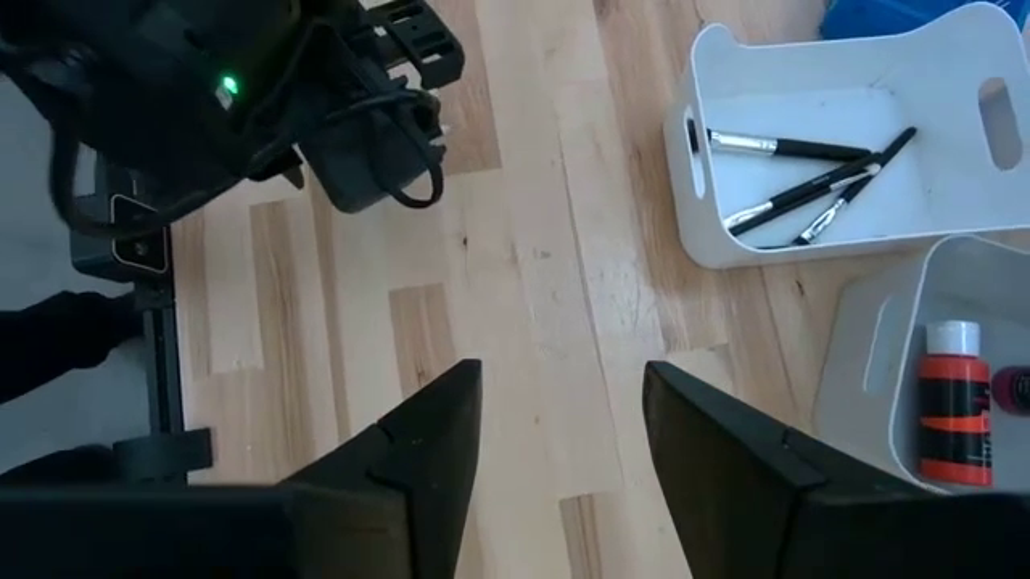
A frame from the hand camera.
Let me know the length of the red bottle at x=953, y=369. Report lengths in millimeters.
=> 98 millimeters
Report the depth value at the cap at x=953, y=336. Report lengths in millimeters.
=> 328 millimeters
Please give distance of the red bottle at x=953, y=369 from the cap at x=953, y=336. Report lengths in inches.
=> 0.8 inches
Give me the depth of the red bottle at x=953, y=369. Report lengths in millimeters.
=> 322 millimeters
